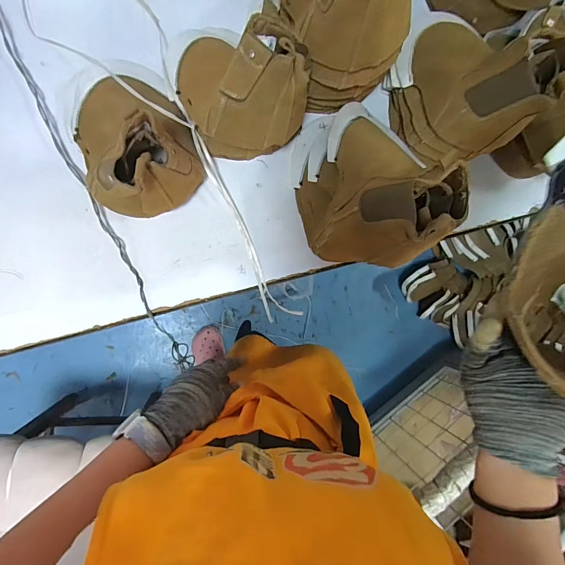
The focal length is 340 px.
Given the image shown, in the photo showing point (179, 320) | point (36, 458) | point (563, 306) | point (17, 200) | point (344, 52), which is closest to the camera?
point (563, 306)

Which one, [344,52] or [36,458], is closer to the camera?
[344,52]

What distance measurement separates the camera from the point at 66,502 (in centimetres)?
32.2

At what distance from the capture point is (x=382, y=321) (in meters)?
1.499

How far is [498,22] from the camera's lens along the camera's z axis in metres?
0.629

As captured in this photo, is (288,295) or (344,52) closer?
(344,52)

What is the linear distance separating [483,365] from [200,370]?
0.336m

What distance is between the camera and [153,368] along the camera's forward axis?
131.7cm

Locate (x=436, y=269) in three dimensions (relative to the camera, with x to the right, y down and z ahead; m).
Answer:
(0.651, -0.053, 1.444)

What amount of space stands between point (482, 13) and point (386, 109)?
0.751 ft

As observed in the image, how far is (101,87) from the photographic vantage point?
20.38 inches

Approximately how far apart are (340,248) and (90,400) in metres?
1.215

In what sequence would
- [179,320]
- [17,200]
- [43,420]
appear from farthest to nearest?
1. [179,320]
2. [43,420]
3. [17,200]

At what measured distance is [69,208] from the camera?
541 mm

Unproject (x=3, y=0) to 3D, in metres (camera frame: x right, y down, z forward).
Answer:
(-0.435, -0.441, 0.532)

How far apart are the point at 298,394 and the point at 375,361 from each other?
41.60 inches

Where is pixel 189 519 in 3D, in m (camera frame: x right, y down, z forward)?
(-0.059, 0.151, 0.217)

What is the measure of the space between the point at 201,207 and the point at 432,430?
0.989m

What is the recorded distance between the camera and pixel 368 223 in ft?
1.458

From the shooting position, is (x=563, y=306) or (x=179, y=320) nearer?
(x=563, y=306)

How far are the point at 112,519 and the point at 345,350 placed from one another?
129.3 cm

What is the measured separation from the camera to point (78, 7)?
1.817 ft

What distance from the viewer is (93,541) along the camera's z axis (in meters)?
0.212
